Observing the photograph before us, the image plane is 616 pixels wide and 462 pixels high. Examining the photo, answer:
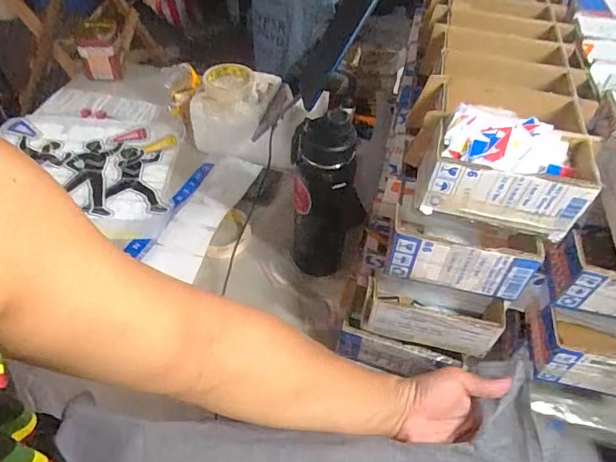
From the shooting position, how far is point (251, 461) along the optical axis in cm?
41.7

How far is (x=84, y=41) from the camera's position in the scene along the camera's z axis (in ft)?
3.376

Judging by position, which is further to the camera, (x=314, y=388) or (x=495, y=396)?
(x=495, y=396)

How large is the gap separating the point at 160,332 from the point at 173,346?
0.048 ft

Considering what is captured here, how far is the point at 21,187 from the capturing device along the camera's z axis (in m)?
0.216

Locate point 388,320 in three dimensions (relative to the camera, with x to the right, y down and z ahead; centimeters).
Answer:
(9.5, 10.4, 53.6)

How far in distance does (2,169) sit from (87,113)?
863 millimetres

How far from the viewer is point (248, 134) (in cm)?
84.8

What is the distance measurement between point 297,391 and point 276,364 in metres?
0.033

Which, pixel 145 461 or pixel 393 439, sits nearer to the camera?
pixel 145 461

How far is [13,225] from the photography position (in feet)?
0.686

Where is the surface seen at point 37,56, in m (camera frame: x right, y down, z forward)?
(-1.196, -0.774, 2.054)

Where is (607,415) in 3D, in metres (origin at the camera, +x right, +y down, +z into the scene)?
(0.393, 0.242, 0.597)

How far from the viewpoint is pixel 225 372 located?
36.7cm

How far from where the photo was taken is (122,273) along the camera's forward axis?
288 millimetres

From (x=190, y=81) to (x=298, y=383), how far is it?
70.5 cm

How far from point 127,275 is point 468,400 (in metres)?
0.359

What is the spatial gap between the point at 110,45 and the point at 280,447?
0.929m

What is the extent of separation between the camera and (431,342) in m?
0.552

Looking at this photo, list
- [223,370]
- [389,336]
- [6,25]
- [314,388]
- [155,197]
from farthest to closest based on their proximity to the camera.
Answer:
[6,25] > [155,197] > [389,336] > [314,388] > [223,370]

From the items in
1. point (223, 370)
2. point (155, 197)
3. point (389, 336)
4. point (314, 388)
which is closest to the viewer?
point (223, 370)

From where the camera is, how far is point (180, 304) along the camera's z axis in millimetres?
331

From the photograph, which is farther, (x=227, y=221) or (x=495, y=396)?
(x=227, y=221)
